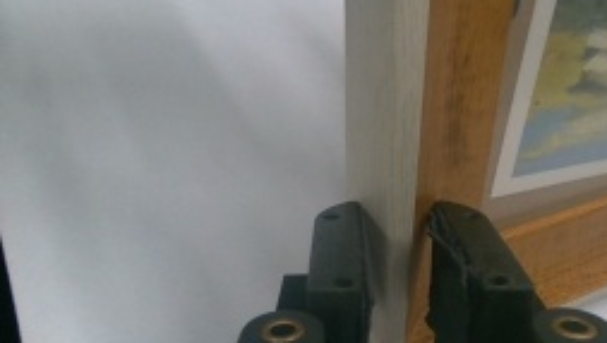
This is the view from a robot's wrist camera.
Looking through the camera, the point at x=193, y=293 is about 13.6 cm away.
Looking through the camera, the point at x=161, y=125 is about 17.7 cm away.
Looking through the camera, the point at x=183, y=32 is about 21.2 cm away.
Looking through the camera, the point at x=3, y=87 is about 18.3 cm away.
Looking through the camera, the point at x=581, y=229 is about 12.5 cm away.
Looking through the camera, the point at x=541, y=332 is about 6.3 cm away.
